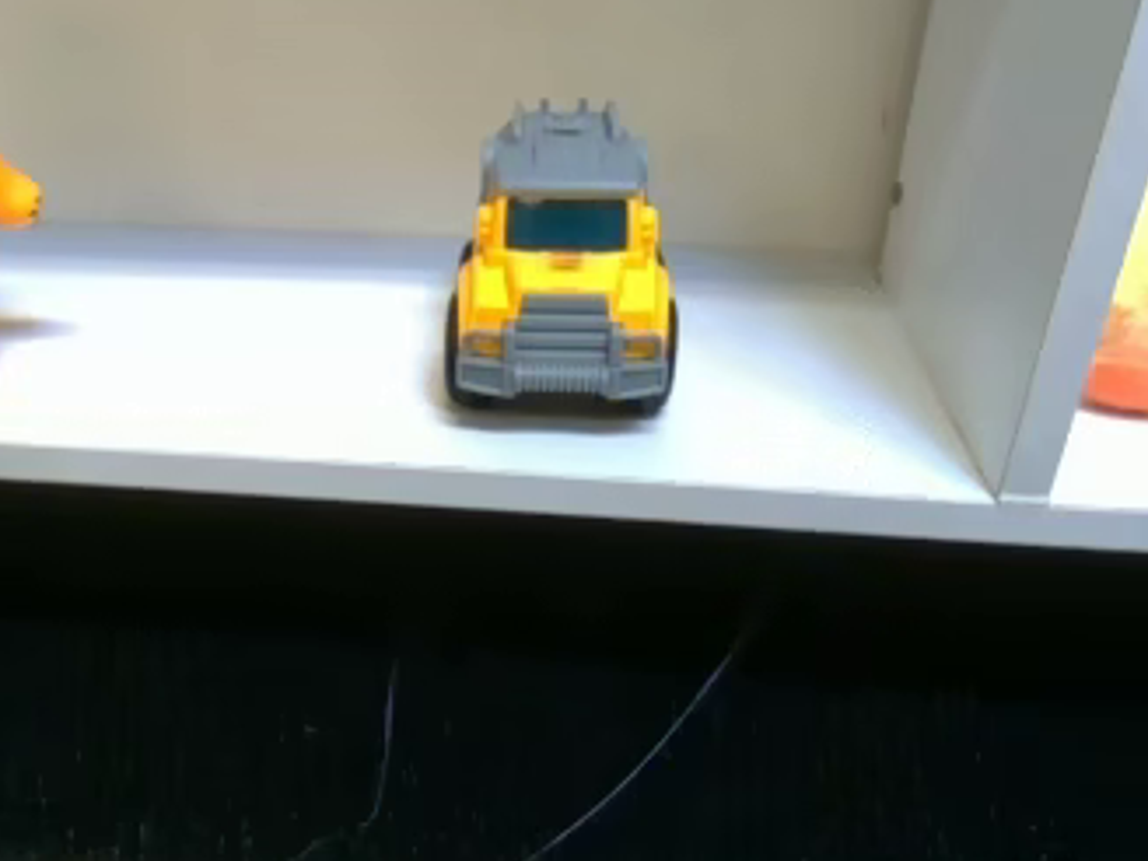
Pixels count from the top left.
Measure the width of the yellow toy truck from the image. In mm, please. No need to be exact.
approximately 52 mm

